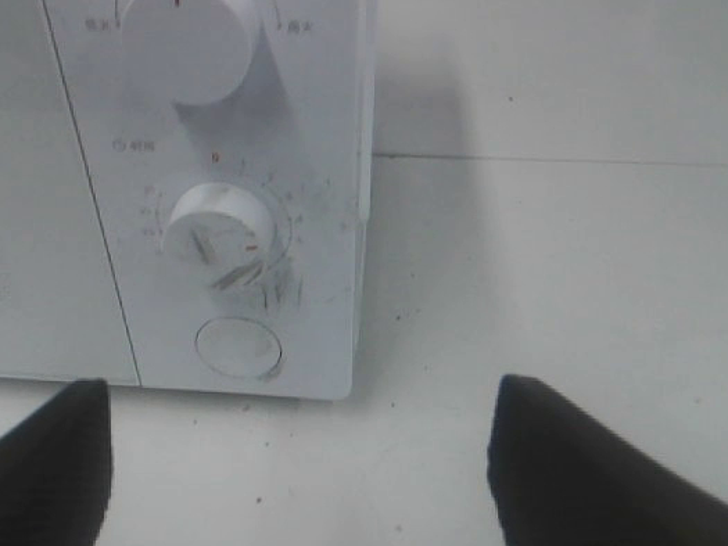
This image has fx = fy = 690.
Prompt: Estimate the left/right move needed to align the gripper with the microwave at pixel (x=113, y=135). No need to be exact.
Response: Close to 6 centimeters left.

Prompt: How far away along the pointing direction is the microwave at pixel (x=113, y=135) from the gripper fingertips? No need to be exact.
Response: About 13 centimeters, forward only.

